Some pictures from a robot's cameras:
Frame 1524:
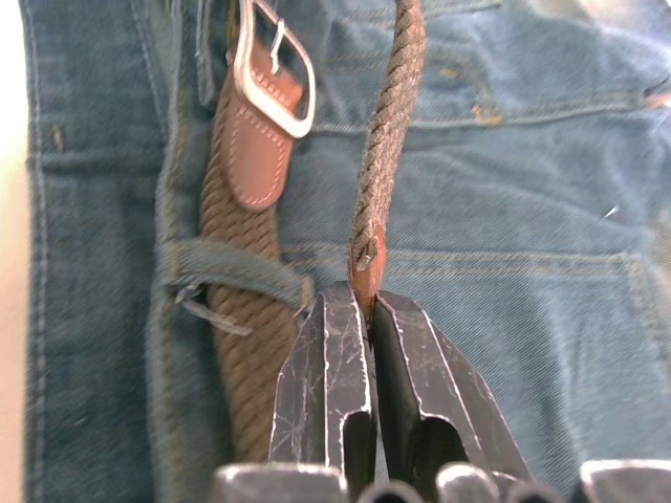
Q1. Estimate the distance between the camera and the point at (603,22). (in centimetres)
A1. 29.4

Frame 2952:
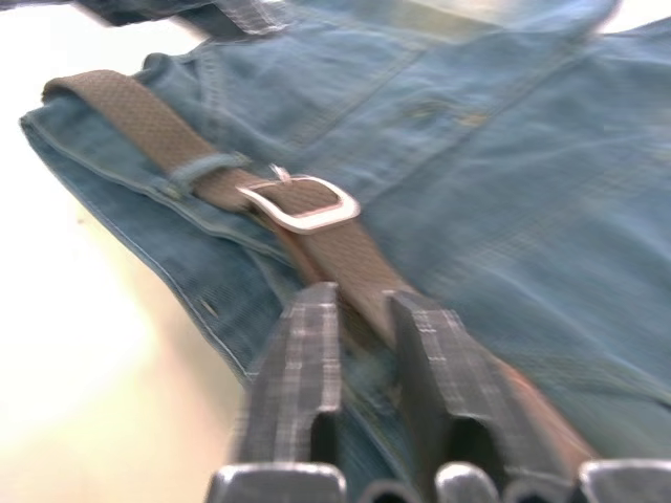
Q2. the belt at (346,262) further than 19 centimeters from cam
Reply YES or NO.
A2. NO

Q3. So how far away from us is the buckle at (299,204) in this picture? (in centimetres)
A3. 15.9

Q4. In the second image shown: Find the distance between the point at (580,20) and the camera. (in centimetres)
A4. 30.6

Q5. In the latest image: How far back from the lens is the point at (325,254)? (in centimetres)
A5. 14.2

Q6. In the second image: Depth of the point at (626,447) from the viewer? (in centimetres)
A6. 12.5

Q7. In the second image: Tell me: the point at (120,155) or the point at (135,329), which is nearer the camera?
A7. point at (135,329)

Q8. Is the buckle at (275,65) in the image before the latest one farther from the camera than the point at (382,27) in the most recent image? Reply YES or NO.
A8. NO

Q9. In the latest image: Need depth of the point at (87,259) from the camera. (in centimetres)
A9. 18.0

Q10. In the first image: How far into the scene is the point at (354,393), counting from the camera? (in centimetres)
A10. 6.1

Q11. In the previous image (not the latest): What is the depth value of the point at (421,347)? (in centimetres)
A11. 7.1

